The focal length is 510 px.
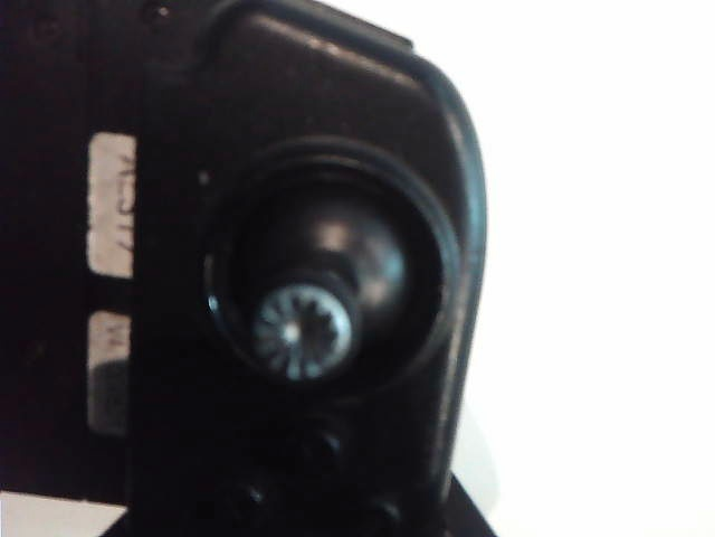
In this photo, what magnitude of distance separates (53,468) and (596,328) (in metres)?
0.105

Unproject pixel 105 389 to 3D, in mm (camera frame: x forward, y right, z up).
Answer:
(78, -39, -19)

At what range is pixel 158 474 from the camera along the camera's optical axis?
0.230ft

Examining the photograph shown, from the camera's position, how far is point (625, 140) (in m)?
0.096

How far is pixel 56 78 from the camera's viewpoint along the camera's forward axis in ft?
0.223

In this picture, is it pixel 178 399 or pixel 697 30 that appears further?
pixel 697 30

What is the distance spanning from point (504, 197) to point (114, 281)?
7.1 centimetres

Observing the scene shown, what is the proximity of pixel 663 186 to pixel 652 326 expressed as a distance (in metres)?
0.030

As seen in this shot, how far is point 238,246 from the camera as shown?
0.207 feet

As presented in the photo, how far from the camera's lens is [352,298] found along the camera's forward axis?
61mm

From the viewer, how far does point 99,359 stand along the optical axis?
0.250 feet

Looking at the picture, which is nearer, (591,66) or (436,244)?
(436,244)

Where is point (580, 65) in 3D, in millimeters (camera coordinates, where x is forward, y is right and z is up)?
(92, 39, 36)

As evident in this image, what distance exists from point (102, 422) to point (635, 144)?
0.104 metres

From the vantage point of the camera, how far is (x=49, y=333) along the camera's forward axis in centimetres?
7.6

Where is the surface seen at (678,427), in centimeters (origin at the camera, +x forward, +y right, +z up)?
(11.5, 7.1, -3.6)

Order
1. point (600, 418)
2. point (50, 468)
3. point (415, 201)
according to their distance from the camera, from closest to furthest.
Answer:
point (415, 201), point (50, 468), point (600, 418)

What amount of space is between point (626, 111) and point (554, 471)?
0.081 metres

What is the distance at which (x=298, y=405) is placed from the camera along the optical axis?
6.6 cm

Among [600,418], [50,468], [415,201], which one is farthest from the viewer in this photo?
[600,418]

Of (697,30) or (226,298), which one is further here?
(697,30)

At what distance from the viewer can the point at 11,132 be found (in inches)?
2.76
